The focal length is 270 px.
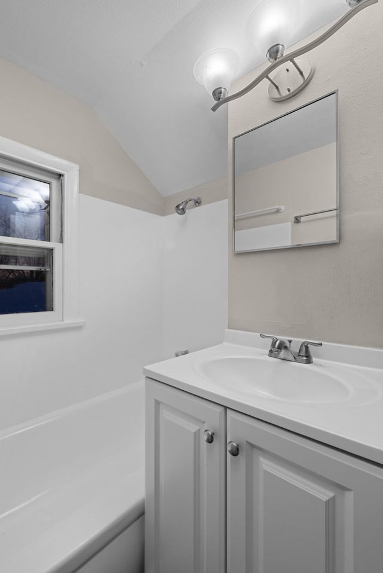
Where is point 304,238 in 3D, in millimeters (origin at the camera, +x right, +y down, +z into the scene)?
(490, -208, 1178)

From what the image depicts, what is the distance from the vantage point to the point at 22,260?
1561 mm

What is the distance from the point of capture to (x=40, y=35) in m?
1.31

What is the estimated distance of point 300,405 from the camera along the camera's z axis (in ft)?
2.28

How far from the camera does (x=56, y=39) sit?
1331 millimetres

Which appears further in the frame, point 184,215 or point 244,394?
point 184,215

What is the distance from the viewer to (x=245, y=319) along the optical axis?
4.51 ft

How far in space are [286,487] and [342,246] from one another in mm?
866

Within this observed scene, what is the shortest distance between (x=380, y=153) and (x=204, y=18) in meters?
0.99

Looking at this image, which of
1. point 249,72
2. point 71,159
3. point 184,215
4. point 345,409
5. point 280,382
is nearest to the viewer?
point 345,409

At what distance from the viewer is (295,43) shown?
1.21 meters

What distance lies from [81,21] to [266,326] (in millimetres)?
1665

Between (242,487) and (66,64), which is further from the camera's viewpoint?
(66,64)

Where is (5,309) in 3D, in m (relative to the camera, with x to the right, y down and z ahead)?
(-1.02, 0.12, 1.49)

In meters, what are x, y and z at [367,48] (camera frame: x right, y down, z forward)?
(0.67, -0.90, 1.03)

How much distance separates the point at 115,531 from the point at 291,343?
37.8 inches

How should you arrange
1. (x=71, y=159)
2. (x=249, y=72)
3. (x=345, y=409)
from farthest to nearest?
(x=71, y=159) > (x=249, y=72) > (x=345, y=409)

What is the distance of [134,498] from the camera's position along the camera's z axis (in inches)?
41.6

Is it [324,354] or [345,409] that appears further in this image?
[324,354]

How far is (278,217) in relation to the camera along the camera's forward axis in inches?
49.6

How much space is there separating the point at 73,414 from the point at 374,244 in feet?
5.88

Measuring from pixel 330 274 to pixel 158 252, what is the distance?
1430 mm

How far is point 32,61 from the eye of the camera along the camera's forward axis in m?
1.43
